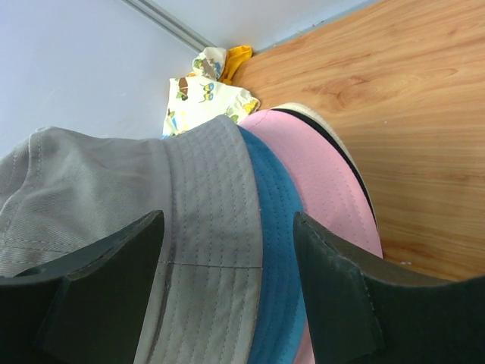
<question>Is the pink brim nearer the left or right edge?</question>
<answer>right</answer>
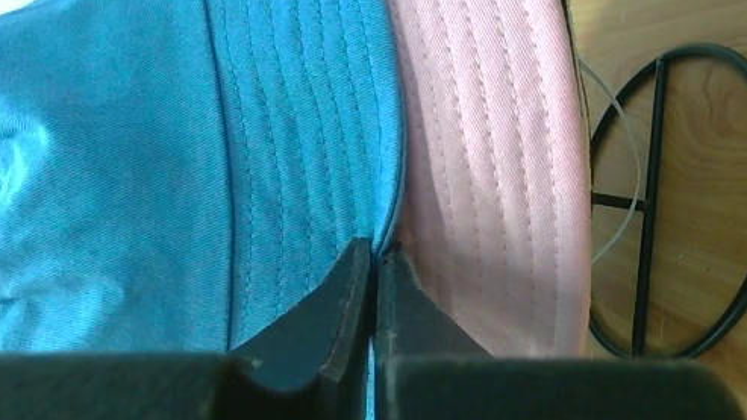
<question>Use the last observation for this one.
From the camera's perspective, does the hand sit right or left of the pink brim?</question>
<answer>left</answer>
